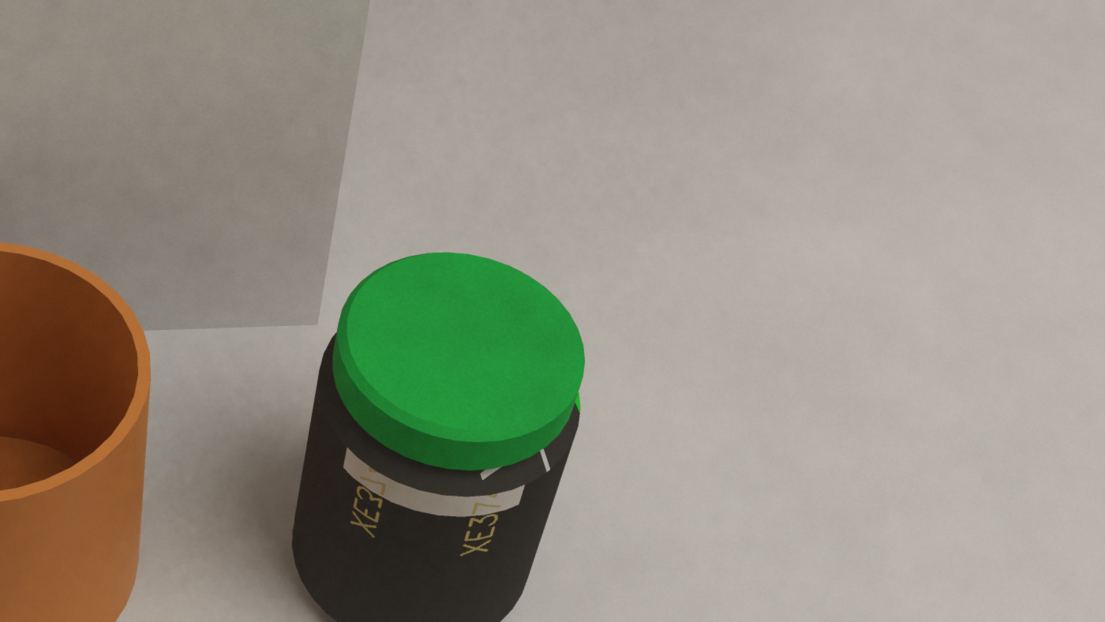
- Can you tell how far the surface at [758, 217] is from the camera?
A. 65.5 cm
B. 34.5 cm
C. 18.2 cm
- A
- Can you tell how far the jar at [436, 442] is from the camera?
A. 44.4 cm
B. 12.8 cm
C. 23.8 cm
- A
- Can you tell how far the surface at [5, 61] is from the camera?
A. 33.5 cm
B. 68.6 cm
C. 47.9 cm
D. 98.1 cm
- C
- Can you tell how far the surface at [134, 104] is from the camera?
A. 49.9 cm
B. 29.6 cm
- A
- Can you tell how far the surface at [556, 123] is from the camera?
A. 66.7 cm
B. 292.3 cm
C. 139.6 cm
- A
